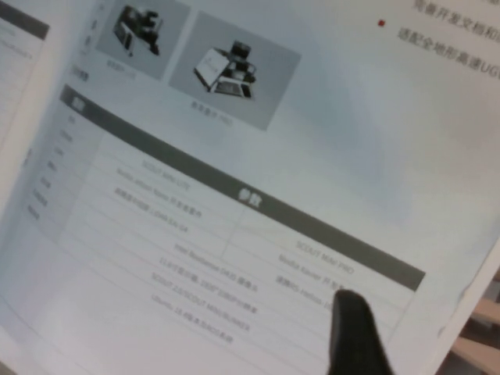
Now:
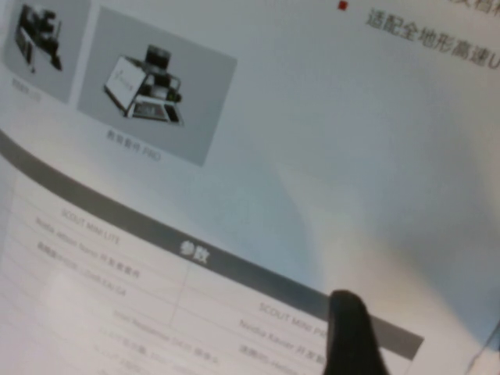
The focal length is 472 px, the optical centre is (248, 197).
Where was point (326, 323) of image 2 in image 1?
[351, 258]
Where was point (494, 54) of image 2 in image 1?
[485, 62]
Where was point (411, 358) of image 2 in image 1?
[414, 290]
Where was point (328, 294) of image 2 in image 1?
[354, 235]
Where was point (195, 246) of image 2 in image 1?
[251, 193]
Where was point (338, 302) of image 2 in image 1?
on the gripper
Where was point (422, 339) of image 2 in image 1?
[424, 273]
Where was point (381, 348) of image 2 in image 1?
[392, 281]
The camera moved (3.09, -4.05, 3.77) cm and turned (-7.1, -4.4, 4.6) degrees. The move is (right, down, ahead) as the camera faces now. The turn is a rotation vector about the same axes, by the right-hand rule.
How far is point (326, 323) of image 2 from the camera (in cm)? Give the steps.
Match in image 1: (351, 258)
Lens distortion: small
Corrected for the turn = (351, 258) rotated by (7.1, 4.4, -4.6) degrees = (391, 190)
Disparity in y = 190 − 323 = -133 px
Pixels from centre = 190 − 197 = -7 px
Depth = (focal length × move down − pixels from centre × move ahead) / disparity = (472 × (-4.05) − (-7) × 3.77) / (-133) = (-1911.6 − (-26.39)) / (-133) = -1885.21 / (-133) = 14.2 cm
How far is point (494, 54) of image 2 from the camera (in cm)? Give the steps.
Match in image 1: (485, 62)
Lens distortion: small
Corrected for the turn = (485, 62) rotated by (7.1, 4.4, -4.6) degrees = (530, -34)
Disparity in y = -34 − 54 = -88 px
Pixels from centre = -34 − 197 = -231 px
Depth = (focal length × move down − pixels from centre × move ahead) / disparity = (472 × (-4.05) − (-231) × 3.77) / (-88) = (-1911.6 − (-870.87)) / (-88) = -1040.73 / (-88) = 11.8 cm
